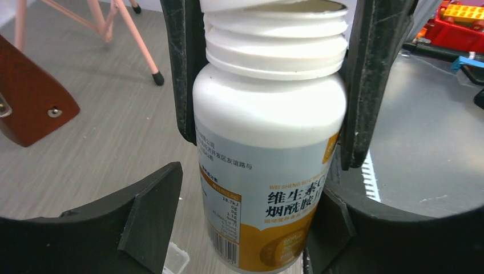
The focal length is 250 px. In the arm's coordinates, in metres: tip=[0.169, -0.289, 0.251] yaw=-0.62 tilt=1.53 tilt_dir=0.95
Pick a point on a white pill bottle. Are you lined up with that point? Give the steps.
White pill bottle: pixel (269, 95)
Going straight down, the gripper lands at: (226, 257)
Gap right in the image ≈ 0.003 m
Gap up in the image ≈ -0.031 m, after correcting for the viewing angle (in raw pixels, the point is above the landing spot)
Image right, in the arm's axes = (cos(yaw), sin(yaw)) = (cos(-0.62), sin(-0.62)) = (0.814, -0.581)
Image up, in the arm's axes = (-sin(yaw), cos(yaw)) = (0.581, 0.814)
Move = gap right × image right + gap up × image up = 0.003 × (0.814, -0.581) + (-0.031) × (0.581, 0.814) = (-0.016, -0.027) m
Goal = tip + move = (0.169, -0.289) + (-0.016, -0.027) = (0.153, -0.316) m
Length of the move = √((-0.016)² + (-0.027)²) = 0.031 m
Lined up (within 0.02 m)? 0.031 ≥ 0.02, so no
